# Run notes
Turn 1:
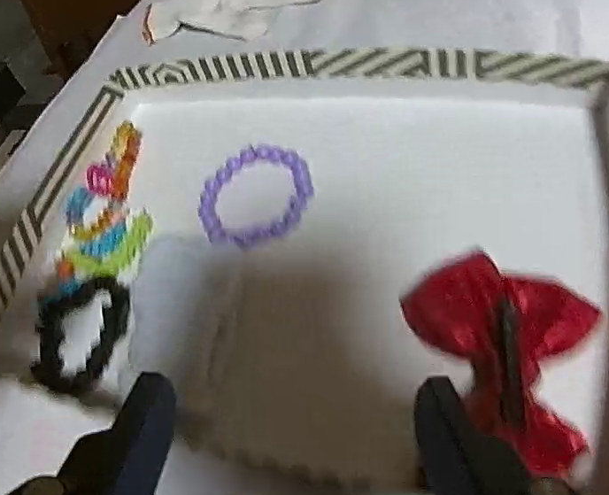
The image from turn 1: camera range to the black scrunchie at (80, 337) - 28 cm
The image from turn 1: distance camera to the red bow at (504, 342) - 20 cm
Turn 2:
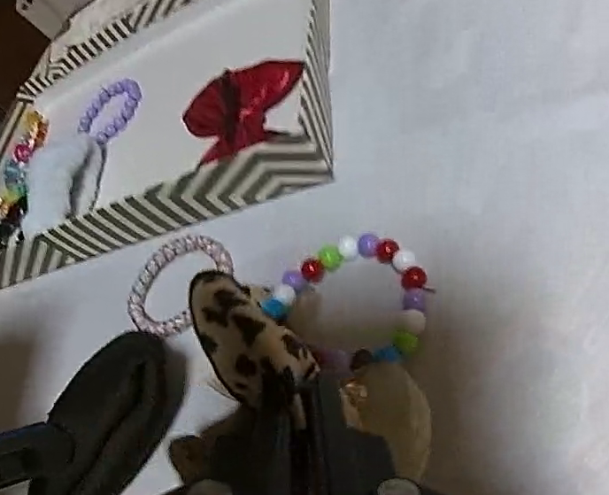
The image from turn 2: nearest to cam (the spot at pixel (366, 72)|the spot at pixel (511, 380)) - the spot at pixel (511, 380)
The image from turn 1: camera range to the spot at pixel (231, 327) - 24 cm
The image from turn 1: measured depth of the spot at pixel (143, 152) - 35 cm
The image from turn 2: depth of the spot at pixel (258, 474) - 9 cm
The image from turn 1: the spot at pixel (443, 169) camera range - 28 cm
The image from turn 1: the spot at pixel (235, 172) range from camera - 31 cm
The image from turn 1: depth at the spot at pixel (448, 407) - 10 cm
